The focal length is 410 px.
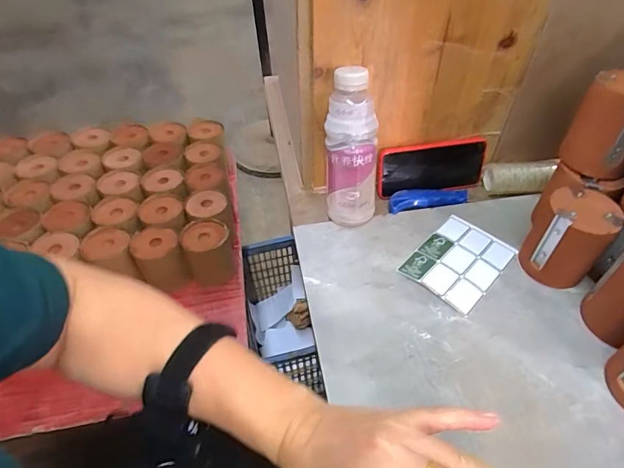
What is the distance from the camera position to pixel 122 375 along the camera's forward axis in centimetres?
31.9

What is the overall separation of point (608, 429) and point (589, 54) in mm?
466

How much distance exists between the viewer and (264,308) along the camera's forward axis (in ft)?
4.20

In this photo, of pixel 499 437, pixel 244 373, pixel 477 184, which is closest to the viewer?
pixel 244 373

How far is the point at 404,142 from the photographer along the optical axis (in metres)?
0.59

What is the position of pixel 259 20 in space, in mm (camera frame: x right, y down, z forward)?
(-201, -824, 1618)

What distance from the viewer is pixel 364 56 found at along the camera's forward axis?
0.48 m

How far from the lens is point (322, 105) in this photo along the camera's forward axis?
0.52m

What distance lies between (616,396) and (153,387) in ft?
1.41

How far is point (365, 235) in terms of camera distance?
0.56m

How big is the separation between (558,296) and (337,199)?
298mm

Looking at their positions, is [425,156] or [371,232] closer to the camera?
[371,232]

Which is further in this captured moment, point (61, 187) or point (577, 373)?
point (61, 187)

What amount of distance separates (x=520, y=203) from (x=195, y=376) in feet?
1.69

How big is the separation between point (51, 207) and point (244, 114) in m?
1.22

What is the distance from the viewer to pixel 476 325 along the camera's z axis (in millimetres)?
460

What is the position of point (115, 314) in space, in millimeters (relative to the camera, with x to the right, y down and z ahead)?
(-148, 61, 320)

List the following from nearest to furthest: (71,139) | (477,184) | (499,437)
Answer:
(499,437)
(477,184)
(71,139)

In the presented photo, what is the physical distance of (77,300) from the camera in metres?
0.31

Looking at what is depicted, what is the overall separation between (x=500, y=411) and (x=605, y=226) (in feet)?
0.75

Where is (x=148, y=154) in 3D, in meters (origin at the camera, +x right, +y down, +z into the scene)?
(-0.356, -0.173, 0.928)

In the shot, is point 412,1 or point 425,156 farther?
point 425,156

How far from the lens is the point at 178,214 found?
800 mm
